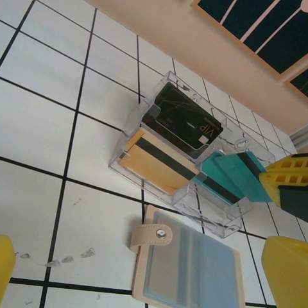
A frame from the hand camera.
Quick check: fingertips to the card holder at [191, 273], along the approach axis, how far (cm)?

12.7 centimeters.

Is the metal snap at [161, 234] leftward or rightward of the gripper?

Right.

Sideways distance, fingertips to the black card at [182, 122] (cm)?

5.6 centimeters to the right.

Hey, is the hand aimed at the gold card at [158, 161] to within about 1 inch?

No.

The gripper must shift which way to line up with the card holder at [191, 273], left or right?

Right.

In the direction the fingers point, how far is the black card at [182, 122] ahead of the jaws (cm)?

22.8 centimeters.

